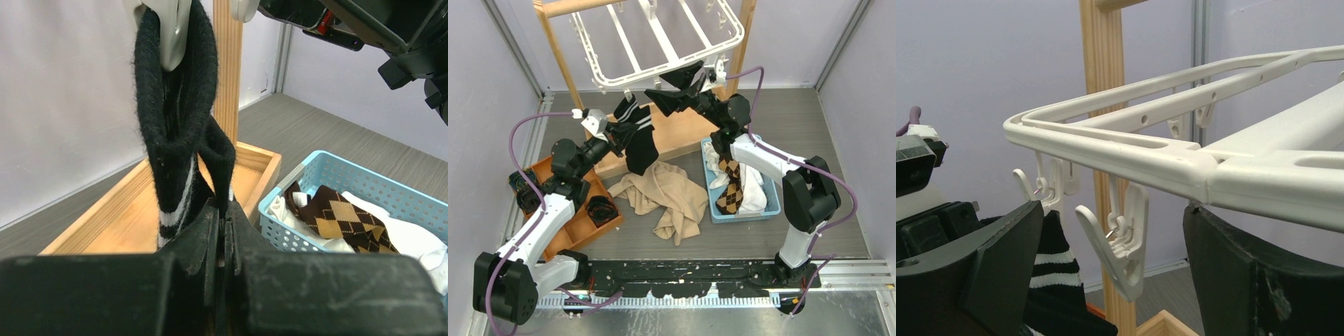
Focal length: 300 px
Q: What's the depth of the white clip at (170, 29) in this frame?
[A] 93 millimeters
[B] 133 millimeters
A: A
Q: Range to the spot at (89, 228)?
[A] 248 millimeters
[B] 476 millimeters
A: B
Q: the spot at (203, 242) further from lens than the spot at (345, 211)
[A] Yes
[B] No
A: B
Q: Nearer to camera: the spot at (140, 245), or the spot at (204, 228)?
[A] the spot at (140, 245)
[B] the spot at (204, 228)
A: B
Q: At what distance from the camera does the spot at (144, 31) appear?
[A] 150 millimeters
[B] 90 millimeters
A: B
